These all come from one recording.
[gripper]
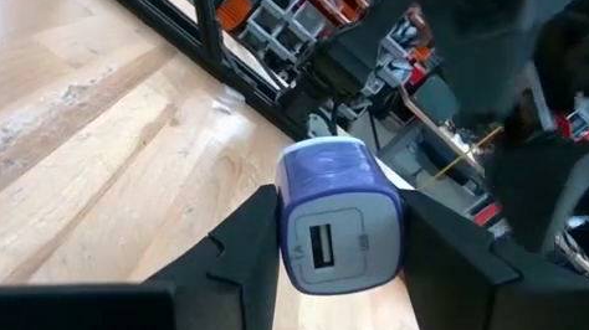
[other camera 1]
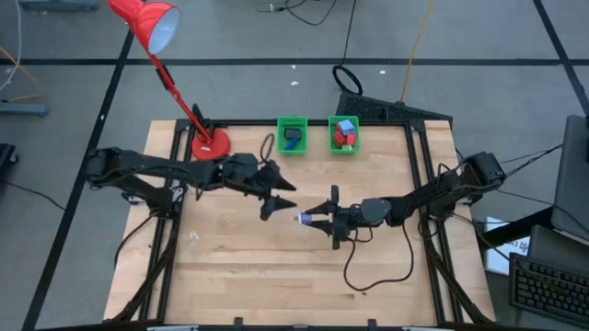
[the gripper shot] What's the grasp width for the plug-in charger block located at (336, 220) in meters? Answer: 0.027
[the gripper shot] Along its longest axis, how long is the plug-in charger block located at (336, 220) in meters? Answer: 0.041
